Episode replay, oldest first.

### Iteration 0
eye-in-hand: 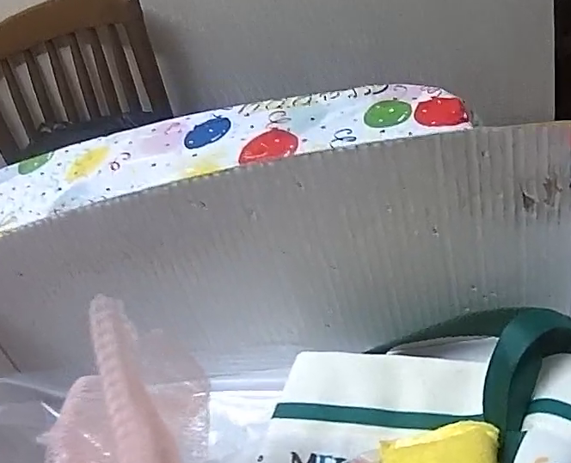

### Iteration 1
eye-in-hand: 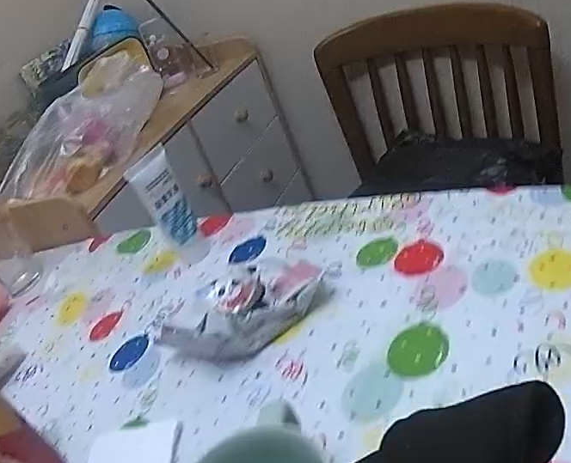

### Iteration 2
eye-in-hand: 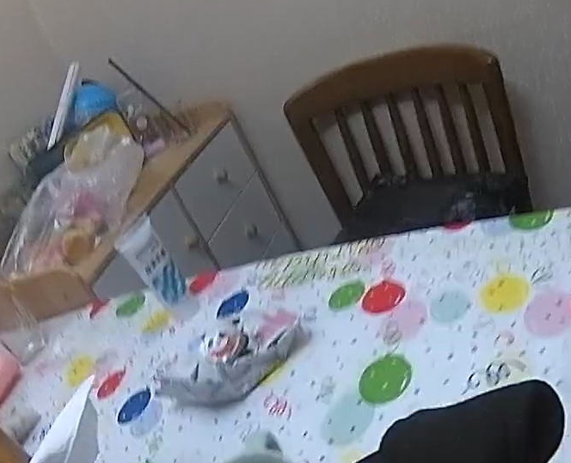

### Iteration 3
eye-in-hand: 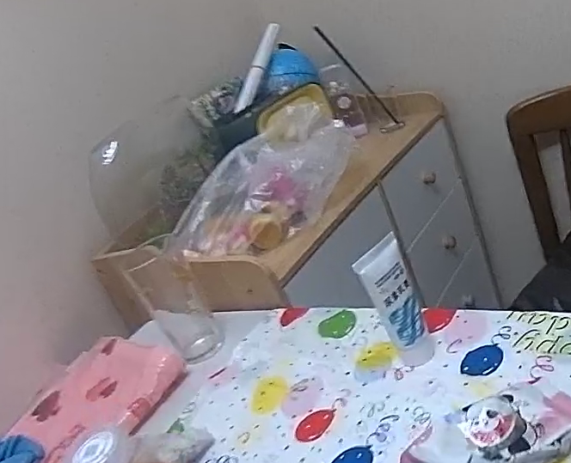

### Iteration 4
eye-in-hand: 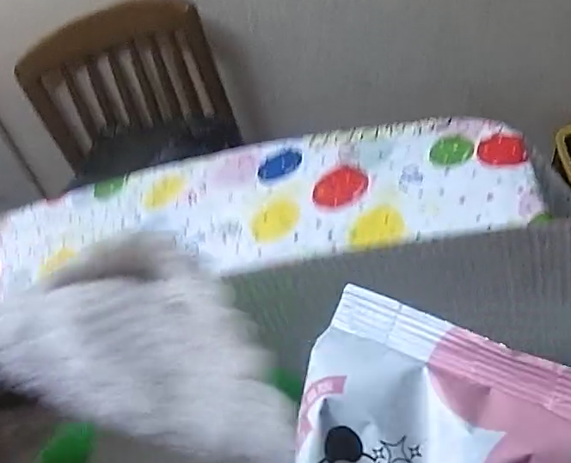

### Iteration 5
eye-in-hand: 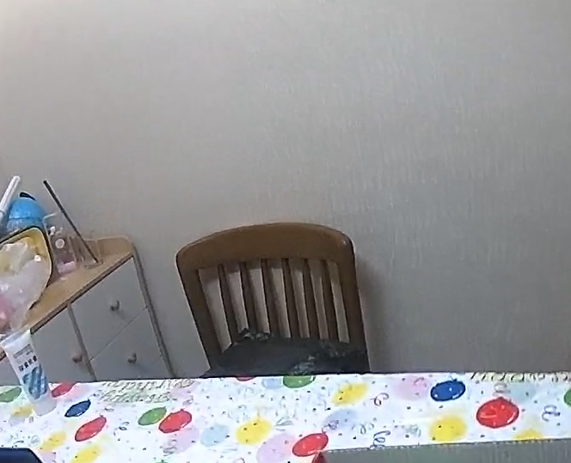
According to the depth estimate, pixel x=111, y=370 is 139.3cm from the camera.
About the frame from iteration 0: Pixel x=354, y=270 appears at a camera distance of 25.6cm.
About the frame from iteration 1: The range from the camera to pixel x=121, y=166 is 95.0cm.
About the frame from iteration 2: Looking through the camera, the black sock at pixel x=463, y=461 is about 11.3cm away.
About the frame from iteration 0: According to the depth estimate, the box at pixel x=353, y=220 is 24.4cm from the camera.
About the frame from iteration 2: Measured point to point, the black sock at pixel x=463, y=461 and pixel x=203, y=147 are 117.9cm apart.
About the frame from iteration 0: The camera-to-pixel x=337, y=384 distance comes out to 23.8cm.
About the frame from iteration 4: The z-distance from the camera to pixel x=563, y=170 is 116.2cm.
